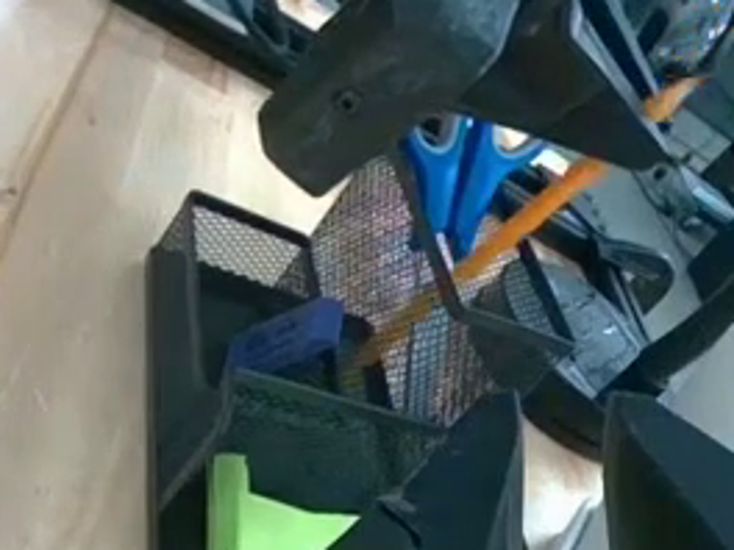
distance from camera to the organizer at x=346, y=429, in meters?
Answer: 0.294
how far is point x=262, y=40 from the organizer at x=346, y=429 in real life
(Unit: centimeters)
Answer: 30.7
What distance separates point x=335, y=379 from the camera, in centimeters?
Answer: 31.6
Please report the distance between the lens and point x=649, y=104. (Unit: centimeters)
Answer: 26.7
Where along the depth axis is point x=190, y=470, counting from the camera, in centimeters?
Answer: 27.0
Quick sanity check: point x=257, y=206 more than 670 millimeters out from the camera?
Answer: no
